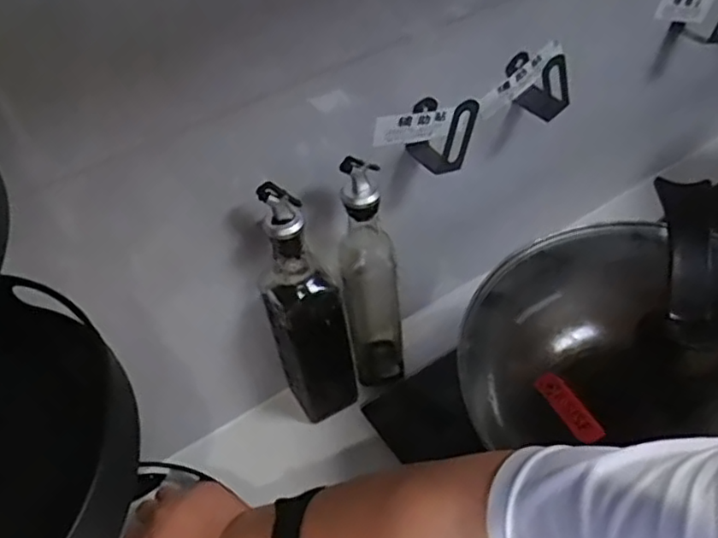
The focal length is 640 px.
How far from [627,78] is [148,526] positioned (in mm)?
774

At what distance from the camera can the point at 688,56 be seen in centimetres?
74.5

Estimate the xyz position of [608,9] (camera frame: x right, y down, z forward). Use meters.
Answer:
(0.279, -0.290, 0.706)

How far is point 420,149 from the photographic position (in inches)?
23.65

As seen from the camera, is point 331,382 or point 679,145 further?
point 679,145

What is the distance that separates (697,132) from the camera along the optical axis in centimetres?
99.1

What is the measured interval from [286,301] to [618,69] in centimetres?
56.3

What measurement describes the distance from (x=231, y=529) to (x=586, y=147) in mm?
847

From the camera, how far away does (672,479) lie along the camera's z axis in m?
0.266

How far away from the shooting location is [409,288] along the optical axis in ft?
2.936

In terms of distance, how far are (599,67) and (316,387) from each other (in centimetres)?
57.1

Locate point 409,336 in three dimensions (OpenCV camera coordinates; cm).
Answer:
(6.4, 8.6, 82.1)

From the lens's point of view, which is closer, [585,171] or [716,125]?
[716,125]

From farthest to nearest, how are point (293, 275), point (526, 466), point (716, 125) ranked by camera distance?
1. point (716, 125)
2. point (293, 275)
3. point (526, 466)

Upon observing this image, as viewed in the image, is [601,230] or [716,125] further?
[716,125]

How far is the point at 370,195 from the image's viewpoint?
21.24 inches

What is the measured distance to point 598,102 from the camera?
3.046 ft

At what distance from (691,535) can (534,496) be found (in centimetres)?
7.5

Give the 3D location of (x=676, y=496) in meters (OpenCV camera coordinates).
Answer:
(0.128, 0.092, 0.257)

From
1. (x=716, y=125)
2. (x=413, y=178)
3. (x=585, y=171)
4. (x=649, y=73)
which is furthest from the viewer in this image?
(x=585, y=171)

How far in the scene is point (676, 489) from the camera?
26.0 centimetres

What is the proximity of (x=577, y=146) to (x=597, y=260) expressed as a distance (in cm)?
51.4

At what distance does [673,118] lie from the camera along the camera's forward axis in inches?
37.02
